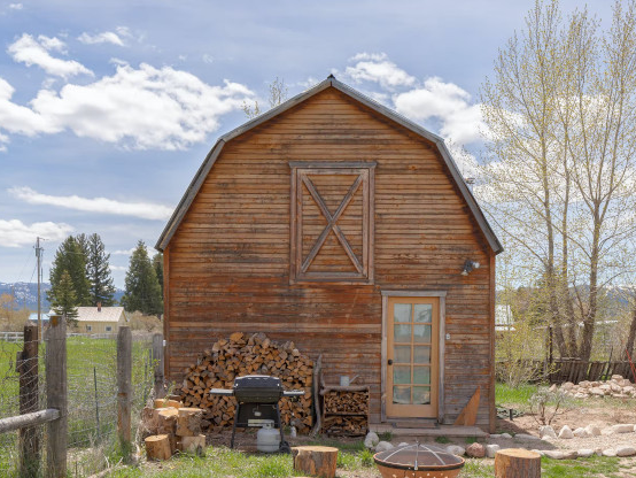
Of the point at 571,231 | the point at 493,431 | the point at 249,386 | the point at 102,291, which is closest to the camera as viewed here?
the point at 249,386

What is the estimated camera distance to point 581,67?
2105cm

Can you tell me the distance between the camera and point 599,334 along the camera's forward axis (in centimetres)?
2240

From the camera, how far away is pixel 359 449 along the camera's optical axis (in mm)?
10008

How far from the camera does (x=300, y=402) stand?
11.3 m

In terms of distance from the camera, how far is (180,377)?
11794 millimetres

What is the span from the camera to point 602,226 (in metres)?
20.9

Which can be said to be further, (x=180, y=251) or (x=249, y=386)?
(x=180, y=251)

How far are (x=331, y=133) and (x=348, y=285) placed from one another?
2715 millimetres

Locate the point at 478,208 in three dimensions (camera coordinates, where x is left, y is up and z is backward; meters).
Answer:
(-2.75, 0.52, -11.47)

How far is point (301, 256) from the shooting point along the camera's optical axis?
39.0 feet

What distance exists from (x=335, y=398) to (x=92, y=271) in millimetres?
60549

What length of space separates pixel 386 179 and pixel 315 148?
1382mm

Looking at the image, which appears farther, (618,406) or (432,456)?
(618,406)

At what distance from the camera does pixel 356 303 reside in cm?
1177

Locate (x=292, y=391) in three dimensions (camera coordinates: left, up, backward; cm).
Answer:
(41, -240, -1053)

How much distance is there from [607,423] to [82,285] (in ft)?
179

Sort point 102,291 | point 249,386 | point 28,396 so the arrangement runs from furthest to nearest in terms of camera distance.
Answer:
point 102,291, point 249,386, point 28,396

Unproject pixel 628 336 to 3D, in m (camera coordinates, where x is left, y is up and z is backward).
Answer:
(-10.06, -3.14, -21.37)

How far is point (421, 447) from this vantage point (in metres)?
6.92

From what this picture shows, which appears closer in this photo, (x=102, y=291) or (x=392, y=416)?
(x=392, y=416)

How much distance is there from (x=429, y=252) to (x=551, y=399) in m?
4.07

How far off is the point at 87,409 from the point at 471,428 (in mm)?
6376
